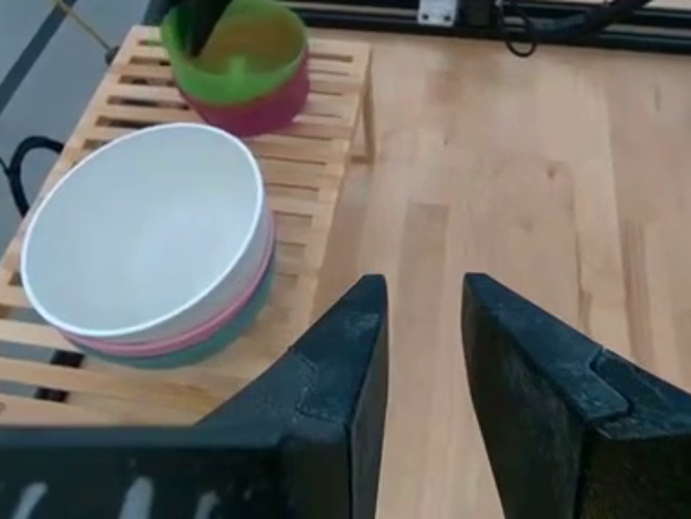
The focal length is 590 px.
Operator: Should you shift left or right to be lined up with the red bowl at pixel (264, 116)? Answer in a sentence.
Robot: To center on the red bowl at pixel (264, 116), the arm must translate left.
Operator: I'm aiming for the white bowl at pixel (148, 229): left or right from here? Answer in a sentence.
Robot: To grasp the white bowl at pixel (148, 229), the jaws have to slide left.
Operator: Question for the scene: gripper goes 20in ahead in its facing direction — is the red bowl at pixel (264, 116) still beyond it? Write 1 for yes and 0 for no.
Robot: 0
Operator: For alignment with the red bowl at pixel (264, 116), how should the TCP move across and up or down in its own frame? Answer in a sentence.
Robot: To line the gripper up with the red bowl at pixel (264, 116) in its own frame, it should move 0.104m left and 0.050m down.
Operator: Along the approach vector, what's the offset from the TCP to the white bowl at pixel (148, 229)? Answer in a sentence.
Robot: In the gripper's forward direction, the gap from the tips to the white bowl at pixel (148, 229) measures 0.278m.
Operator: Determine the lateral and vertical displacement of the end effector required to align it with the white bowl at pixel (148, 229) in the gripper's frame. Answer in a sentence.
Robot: The sideways and vertical offset from the gripper's axis to the white bowl at pixel (148, 229) is 0.167m left and 0.105m down.
